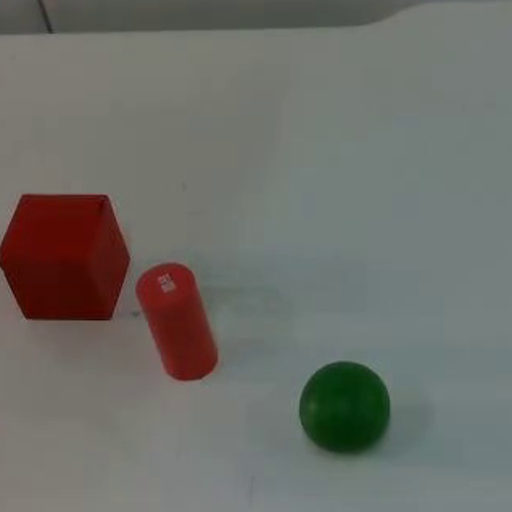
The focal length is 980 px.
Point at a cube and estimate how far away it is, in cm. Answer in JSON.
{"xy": [63, 255], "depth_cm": 50.5}
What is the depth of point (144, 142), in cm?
64.6
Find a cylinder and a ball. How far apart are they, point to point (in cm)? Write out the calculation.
Cylinder: at (177, 321), depth: about 47.8 cm
Ball: at (343, 408), depth: about 45.3 cm
Offset across the image: about 9.1 cm
Depth offset = 47.8 - 45.3 = 2.5 cm
Straight-line distance = sqrt(offset across the image^2 + depth offset^2) = sqrt(9.1^2 + 2.5^2) = 9.4 cm
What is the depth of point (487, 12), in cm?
72.1
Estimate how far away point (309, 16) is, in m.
0.750
